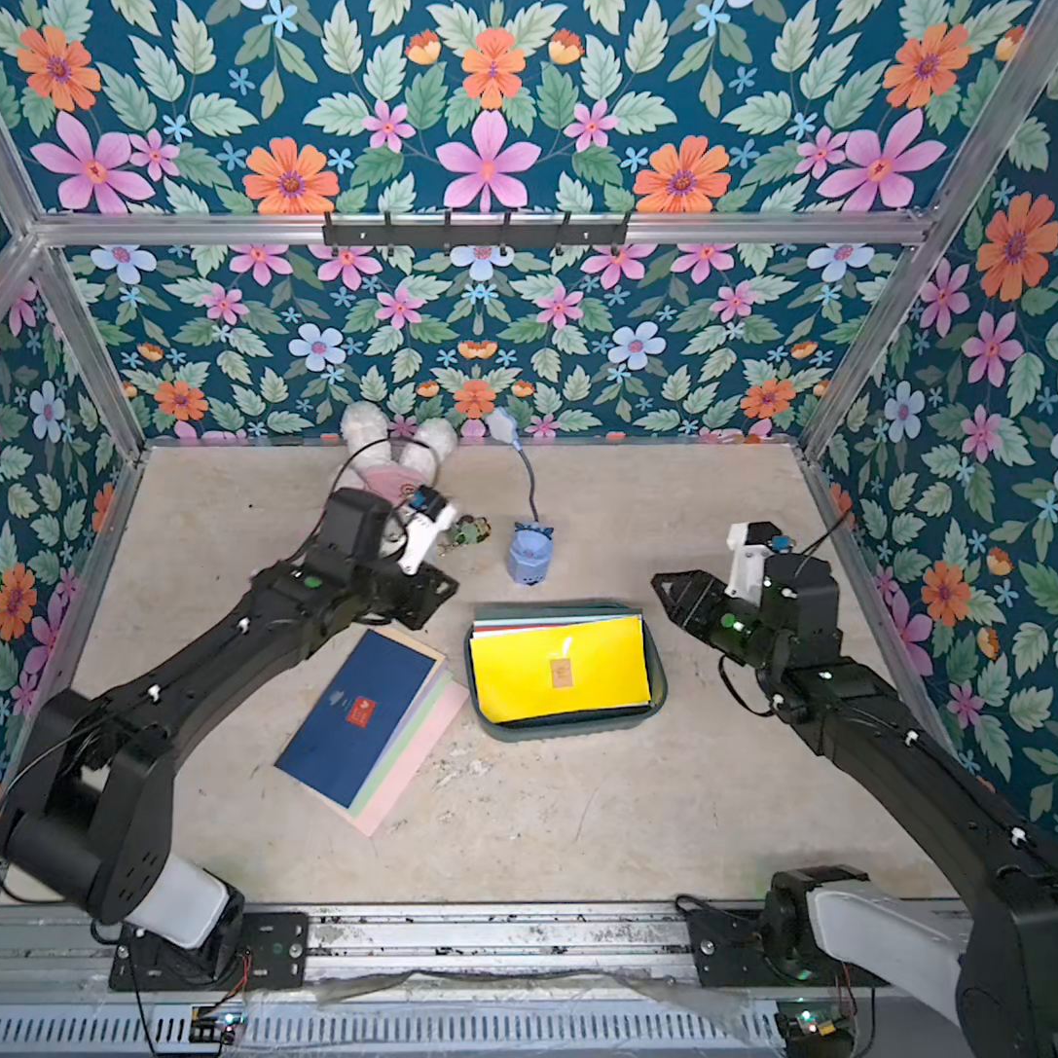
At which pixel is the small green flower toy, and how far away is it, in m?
(473, 531), 1.086 m
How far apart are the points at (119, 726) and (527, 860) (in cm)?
53.7
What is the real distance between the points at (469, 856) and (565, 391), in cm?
72.3
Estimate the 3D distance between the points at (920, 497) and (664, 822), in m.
0.588
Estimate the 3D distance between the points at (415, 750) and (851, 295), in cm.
90.1
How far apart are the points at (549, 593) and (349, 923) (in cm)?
49.7
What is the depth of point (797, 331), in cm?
109.1
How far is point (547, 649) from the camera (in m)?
0.912
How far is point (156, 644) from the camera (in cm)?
99.0
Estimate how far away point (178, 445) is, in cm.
124.8
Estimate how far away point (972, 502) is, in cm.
91.0
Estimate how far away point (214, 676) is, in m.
0.516
